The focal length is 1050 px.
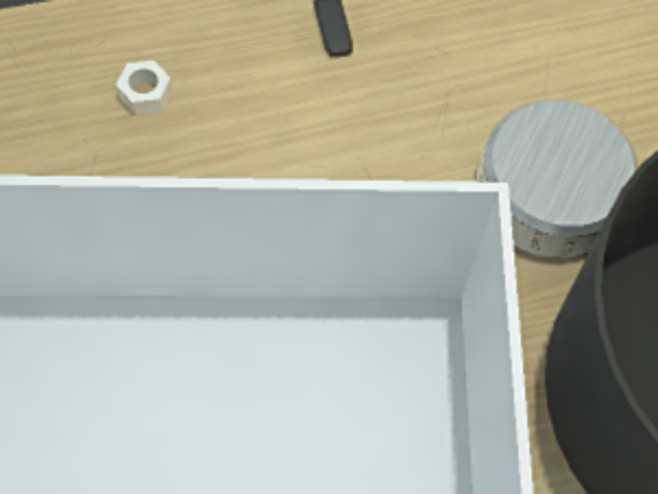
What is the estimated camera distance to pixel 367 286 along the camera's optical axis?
542 mm

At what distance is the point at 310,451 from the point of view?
518mm

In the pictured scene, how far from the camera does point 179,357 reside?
53.8 cm

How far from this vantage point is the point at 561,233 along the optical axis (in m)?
0.542

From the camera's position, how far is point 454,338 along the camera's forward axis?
0.546 m

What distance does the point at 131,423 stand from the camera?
523mm

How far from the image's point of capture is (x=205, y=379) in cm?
53.3

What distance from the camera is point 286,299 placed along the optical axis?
0.554 m

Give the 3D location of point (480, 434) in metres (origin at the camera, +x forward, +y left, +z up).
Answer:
(0.490, -0.072, -0.089)

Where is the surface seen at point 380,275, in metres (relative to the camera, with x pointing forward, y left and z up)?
(0.530, -0.026, -0.014)

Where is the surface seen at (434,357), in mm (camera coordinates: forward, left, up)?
(541, -55, -58)

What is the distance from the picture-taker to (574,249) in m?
0.558
